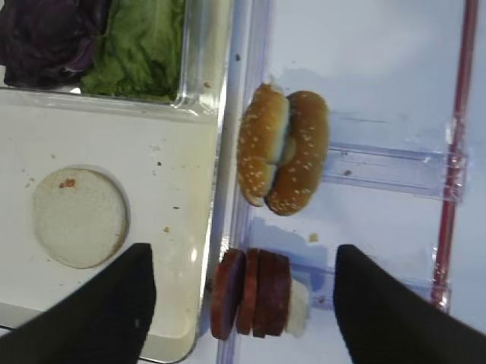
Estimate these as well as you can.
### Which way, rightward or leftward in the camera's view, must the lettuce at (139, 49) be slid to knock into the red strip? Format: JSON
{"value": "rightward"}

### After spinning the image a half circle, would the lettuce lie right or left of centre? Format: JSON
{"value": "right"}

### Want the red strip closer to the image centre? Push it from which side, right or left? Format: JSON
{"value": "right"}

### A curtain is lowered over the photo from its top edge. Which of the red strip or the lettuce gets covered first? Format: JSON
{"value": "the lettuce"}

### Cropping slivers off the image's upper edge, which object is lost sooner, the red strip or the lettuce? Format: JSON
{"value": "the lettuce"}

